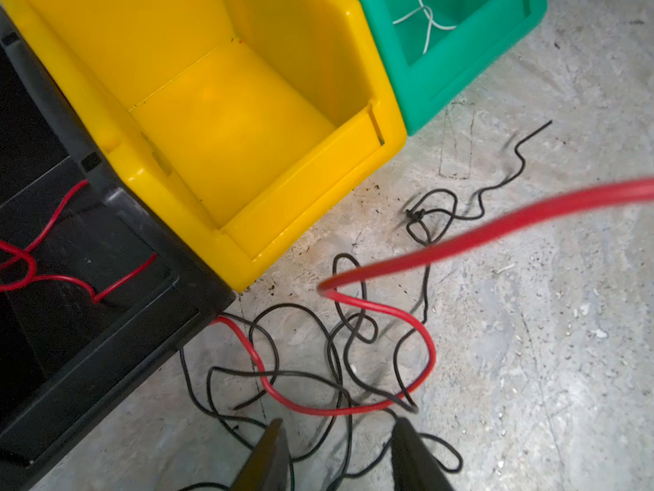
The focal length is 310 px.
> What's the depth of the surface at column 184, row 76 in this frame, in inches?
Approx. 9.4 inches
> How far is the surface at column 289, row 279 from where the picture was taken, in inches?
Approx. 7.2 inches
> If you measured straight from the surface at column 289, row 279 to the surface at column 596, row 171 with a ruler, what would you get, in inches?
Approx. 7.7 inches
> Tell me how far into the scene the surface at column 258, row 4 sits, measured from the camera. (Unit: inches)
Approx. 7.4 inches
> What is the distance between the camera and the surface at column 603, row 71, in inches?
Approx. 8.1 inches
